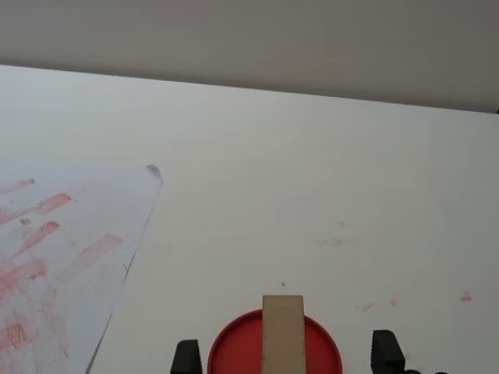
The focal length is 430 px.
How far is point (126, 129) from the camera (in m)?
0.350
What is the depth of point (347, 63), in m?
0.373
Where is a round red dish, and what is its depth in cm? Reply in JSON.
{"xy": [326, 356], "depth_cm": 21.2}
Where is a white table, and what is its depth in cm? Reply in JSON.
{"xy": [448, 197], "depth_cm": 30.6}
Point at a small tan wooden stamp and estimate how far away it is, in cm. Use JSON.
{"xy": [281, 357], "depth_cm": 17.9}
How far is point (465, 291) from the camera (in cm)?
25.0
